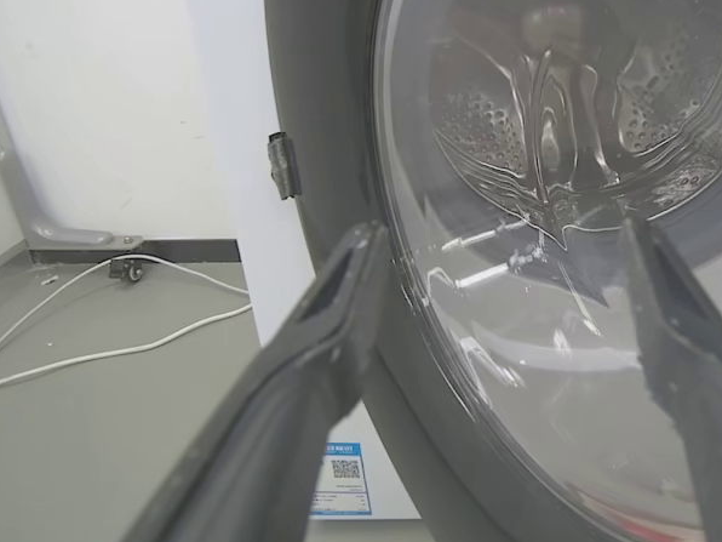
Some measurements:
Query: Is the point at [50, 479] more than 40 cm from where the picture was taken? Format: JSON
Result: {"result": true}
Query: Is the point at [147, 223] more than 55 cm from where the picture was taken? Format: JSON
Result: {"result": true}
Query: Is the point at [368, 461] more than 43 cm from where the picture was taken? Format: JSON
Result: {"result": true}
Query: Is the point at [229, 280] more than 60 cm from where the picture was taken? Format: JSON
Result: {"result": true}
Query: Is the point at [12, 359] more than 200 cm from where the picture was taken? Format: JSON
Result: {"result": false}
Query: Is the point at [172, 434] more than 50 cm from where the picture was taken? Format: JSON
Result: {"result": true}
